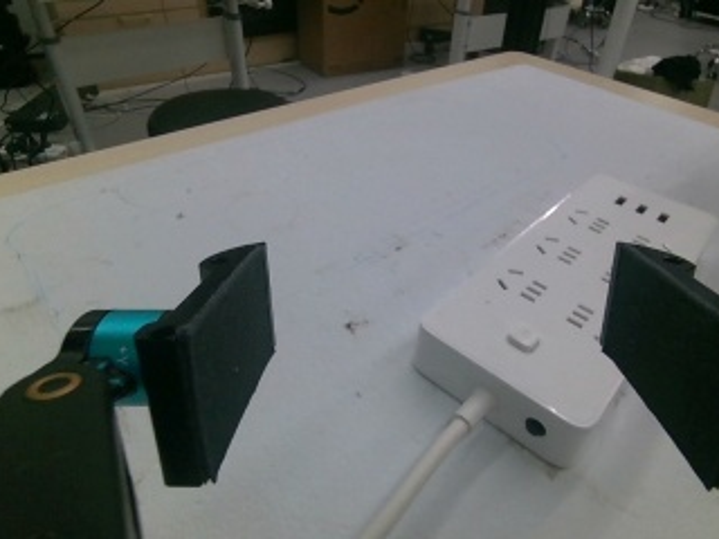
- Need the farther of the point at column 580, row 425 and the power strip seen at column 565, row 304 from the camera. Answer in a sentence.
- The power strip seen at column 565, row 304 lies farther out.
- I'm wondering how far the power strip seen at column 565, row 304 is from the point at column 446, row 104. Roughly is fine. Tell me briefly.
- approx 342 millimetres
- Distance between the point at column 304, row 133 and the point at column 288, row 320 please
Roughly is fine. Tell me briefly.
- Just about 237 millimetres.
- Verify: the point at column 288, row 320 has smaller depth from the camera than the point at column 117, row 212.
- yes
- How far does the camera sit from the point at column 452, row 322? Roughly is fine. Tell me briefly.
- Estimated at 223 millimetres.
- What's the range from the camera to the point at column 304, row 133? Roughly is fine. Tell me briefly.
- Roughly 448 millimetres from the viewpoint.
